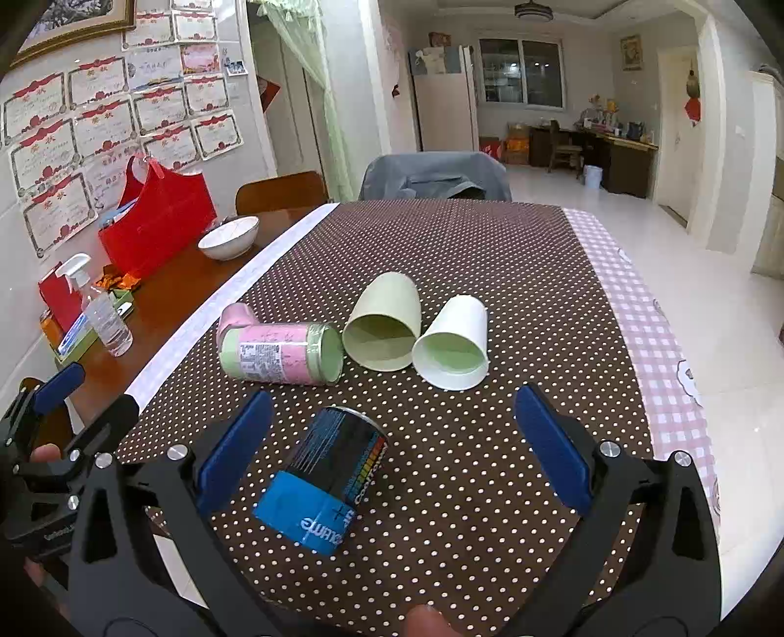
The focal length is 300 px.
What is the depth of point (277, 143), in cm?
201.8
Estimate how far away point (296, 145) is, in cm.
205.1
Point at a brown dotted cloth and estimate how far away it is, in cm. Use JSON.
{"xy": [461, 523], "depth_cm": 17.7}
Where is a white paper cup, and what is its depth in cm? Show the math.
Location: (450, 356)
Edge pixels: (414, 345), (486, 342)
Size in pixels = √((486 - 414)² + (345 - 342)²) = 72 px
True size ≈ 6.5 cm
Depth = focal length · true size / size in pixels = 300 · 6.5 / 72 = 27.1 cm
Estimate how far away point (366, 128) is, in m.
2.012
